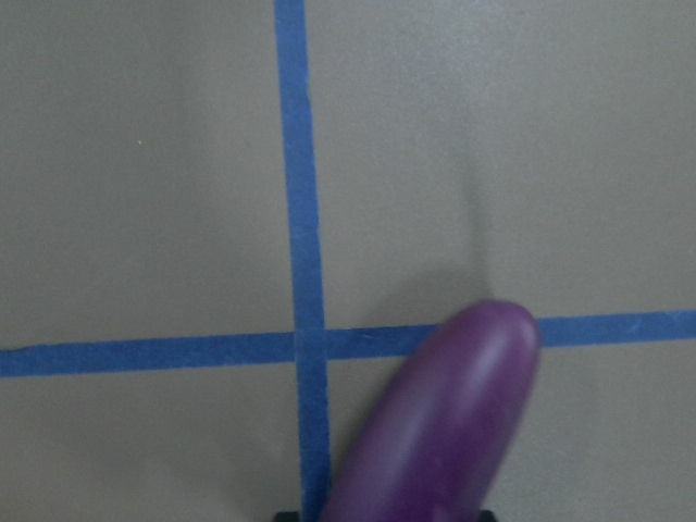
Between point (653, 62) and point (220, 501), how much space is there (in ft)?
0.680

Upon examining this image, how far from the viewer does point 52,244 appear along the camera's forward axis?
0.162 metres

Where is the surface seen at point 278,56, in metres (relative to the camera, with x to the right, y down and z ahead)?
(-0.023, -0.069, 0.167)

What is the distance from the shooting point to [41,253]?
0.162 m

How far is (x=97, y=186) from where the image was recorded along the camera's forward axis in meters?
0.163

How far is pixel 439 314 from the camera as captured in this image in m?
0.168

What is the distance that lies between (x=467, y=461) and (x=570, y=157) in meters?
0.105

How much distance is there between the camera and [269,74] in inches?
6.56

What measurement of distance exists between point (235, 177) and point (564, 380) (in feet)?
0.422

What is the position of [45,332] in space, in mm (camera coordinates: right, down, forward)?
(-97, 22, 162)

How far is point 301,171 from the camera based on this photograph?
0.166 metres

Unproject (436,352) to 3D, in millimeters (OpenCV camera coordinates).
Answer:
(25, 26, 144)

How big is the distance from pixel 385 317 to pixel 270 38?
10.0cm

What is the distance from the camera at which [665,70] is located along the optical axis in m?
0.173

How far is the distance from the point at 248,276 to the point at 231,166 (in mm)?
36

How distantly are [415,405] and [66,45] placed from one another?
15.8 centimetres

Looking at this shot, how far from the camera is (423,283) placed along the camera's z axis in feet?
0.550

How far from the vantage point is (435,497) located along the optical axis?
133 millimetres
